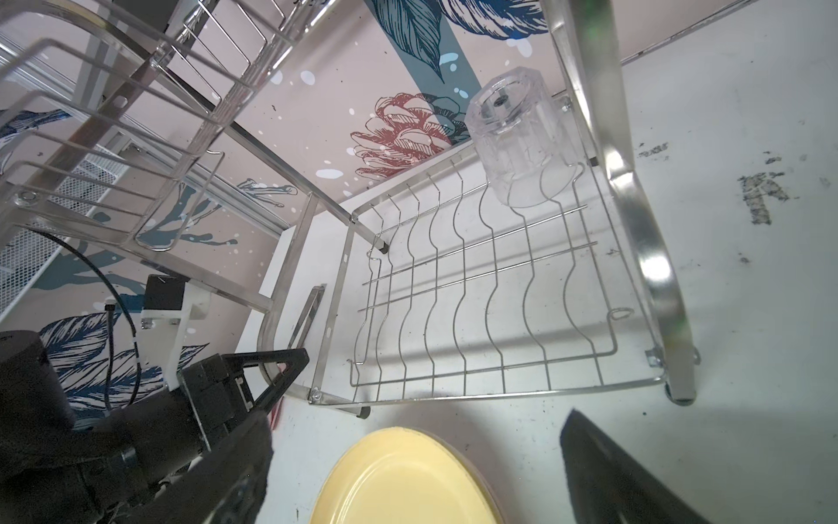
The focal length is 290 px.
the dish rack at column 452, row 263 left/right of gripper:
Right
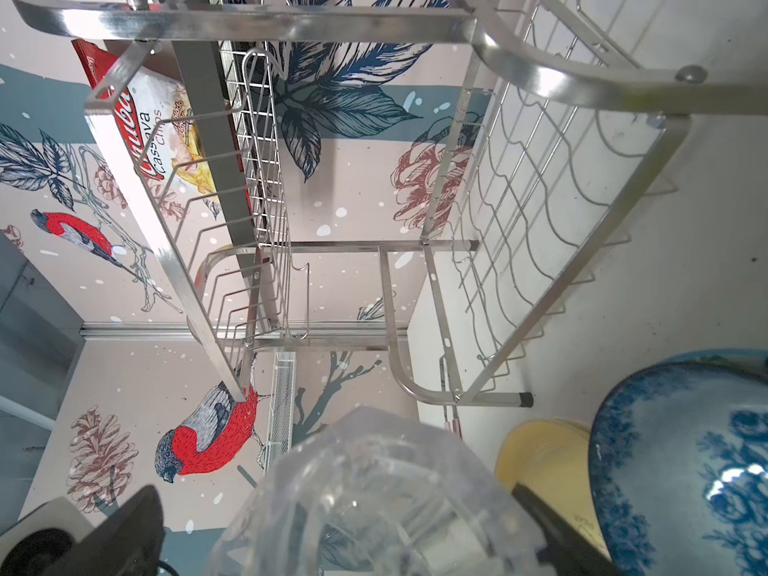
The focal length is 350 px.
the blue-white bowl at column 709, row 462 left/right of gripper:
Right
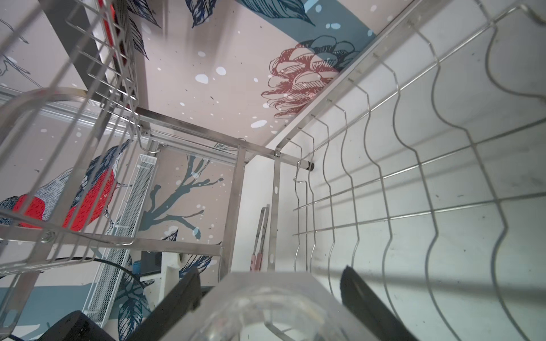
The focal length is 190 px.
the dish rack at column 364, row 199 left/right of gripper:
Right
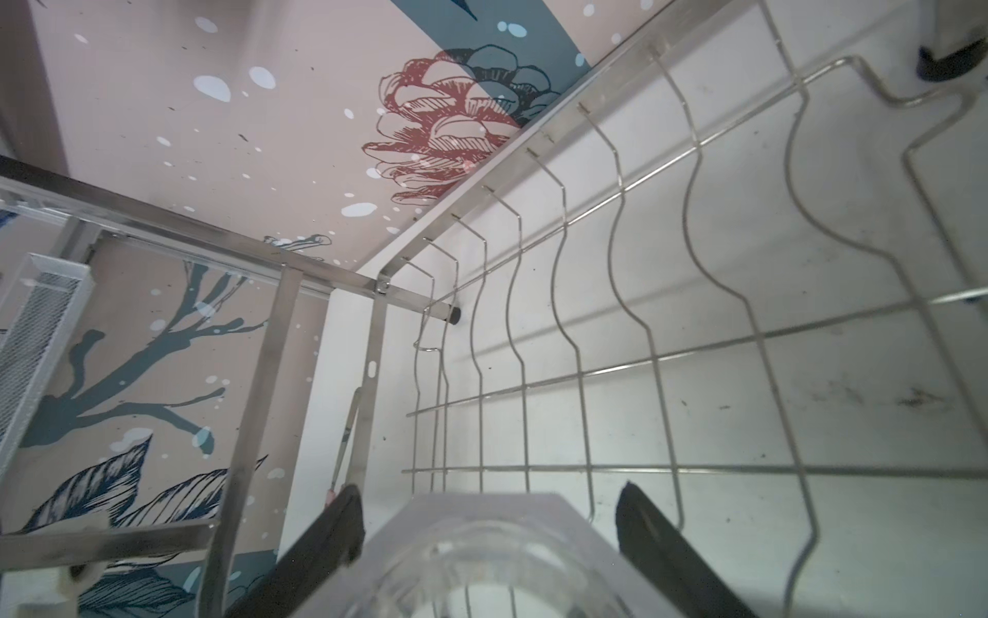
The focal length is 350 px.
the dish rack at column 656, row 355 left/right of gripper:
Right
